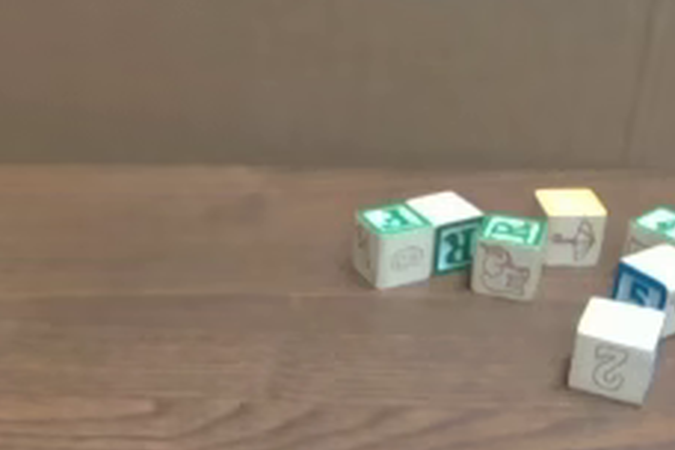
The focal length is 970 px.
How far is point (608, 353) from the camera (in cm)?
38.4
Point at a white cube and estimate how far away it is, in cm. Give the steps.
Location: (617, 330)
Edges: (606, 394), (626, 302)
Size in pixels = √((626 − 606)² + (394 − 302)²) = 94 px
Real size ≈ 3.9 cm
Distance from the camera = focal length × real size ÷ size in pixels = 970 × 3.9 ÷ 94 = 40.2 cm
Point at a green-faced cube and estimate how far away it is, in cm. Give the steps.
Location: (507, 270)
Edges: (504, 298), (513, 216)
Size in pixels = √((513 − 504)² + (298 − 216)²) = 82 px
Real size ≈ 4.0 cm
Distance from the camera = focal length × real size ÷ size in pixels = 970 × 4.0 ÷ 82 = 47.3 cm
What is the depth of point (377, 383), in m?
0.411
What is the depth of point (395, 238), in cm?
46.6
